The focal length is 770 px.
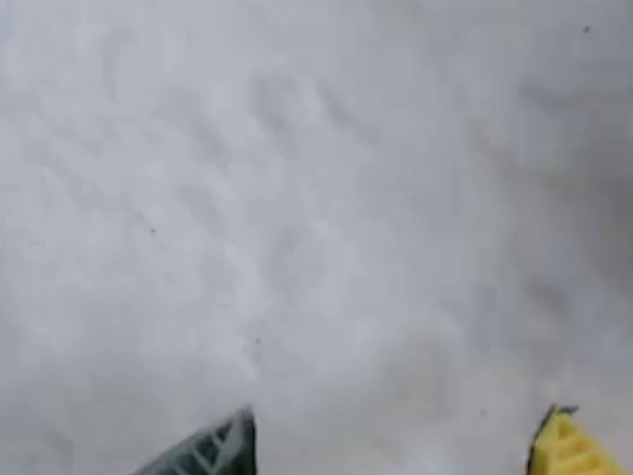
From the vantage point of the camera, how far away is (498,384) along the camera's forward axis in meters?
0.144

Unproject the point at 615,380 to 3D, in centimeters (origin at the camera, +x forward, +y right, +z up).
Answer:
(14.2, 5.4, -2.6)

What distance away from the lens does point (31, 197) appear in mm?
149

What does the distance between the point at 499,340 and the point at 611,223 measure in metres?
0.029

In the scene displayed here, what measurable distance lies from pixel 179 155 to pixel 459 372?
0.068 metres

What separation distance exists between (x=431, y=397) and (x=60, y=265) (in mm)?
77

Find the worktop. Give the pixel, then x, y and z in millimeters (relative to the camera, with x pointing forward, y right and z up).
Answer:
(268, 148), at (149, -9, 17)

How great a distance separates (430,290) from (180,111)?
5.9 centimetres

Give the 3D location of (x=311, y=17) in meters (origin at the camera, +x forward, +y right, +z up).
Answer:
(0.147, -0.001, 0.041)

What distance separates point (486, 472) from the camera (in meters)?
0.144

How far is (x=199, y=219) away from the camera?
15.0 centimetres

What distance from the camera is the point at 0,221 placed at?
5.88 inches

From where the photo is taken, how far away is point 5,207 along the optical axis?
149mm

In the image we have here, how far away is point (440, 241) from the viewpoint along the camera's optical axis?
0.477 ft

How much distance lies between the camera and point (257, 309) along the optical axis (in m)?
0.149
